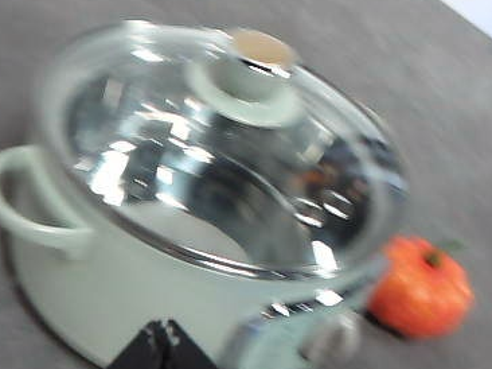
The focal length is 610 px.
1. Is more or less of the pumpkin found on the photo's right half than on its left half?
more
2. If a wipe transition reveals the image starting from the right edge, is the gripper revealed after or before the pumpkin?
after
